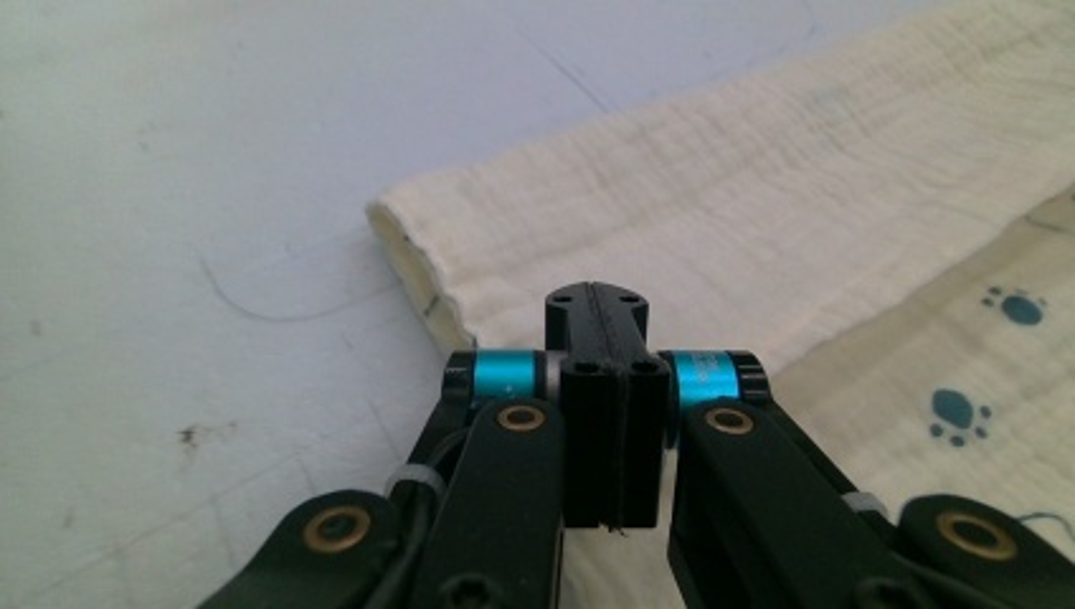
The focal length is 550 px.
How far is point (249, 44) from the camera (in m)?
0.217
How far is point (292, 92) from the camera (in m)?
0.202
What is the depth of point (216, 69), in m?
0.207
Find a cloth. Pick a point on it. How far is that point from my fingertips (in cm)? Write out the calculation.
Where the fingertips would meet: pixel (584, 340), depth ≈ 11.4 cm
Cloth: pixel (774, 199), depth ≈ 18.7 cm
Forward = object depth - fingertip depth = 18.7 - 11.4 = 7.3 cm
Right of the fingertips ≈ 7.1 cm
Down from the fingertips ≈ -4.3 cm
Total distance = √(forward² + right² + down²) = √(7.3² + 7.1² + (-4.3)²) = 11.1 cm
